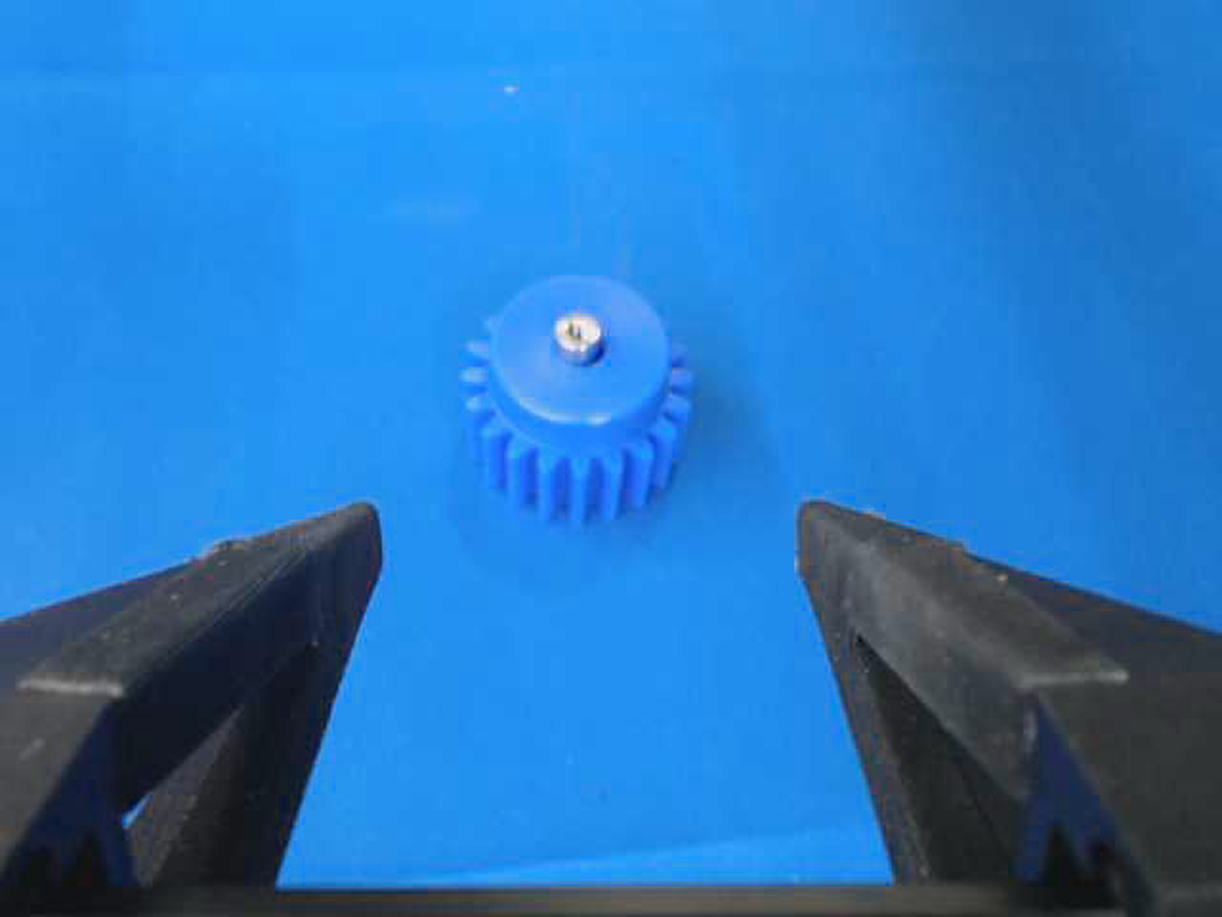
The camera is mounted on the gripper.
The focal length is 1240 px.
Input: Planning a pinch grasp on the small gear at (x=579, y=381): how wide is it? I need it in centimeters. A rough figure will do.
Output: 6
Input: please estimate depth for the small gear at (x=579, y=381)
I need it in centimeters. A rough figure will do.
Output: 33
